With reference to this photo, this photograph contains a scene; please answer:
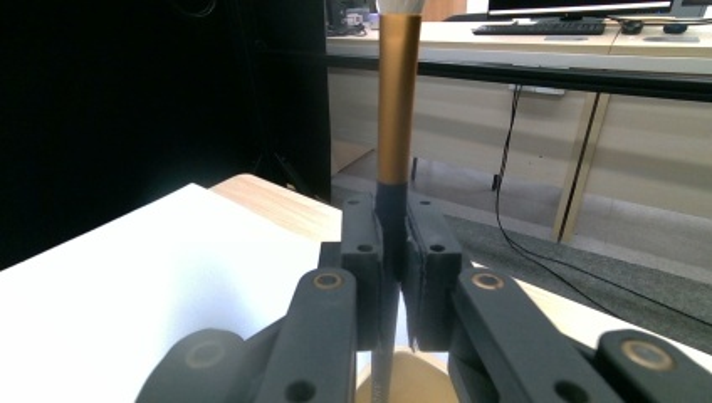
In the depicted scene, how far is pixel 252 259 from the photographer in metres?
0.446

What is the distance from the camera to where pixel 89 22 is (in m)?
0.844

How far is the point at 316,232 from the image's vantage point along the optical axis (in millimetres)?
518

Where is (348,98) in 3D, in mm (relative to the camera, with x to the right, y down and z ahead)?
(-33, -473, 1687)

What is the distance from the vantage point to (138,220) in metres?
0.540

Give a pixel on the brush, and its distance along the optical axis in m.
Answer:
(397, 108), 0.071 m

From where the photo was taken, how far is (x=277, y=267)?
16.96 inches

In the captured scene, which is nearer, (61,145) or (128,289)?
(128,289)

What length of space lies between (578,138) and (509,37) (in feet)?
1.366

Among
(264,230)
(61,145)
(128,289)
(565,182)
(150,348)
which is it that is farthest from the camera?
(565,182)

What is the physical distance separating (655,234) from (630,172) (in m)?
0.445

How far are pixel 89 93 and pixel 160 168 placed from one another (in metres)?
0.261

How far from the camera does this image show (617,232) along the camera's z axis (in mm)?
1446

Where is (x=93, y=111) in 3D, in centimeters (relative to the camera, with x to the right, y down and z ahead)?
(-64.2, -21.8, 88.6)

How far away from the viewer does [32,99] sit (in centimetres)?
79.3

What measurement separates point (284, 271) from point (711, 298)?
4.717 ft

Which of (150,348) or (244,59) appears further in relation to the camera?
(244,59)

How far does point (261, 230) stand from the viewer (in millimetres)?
498
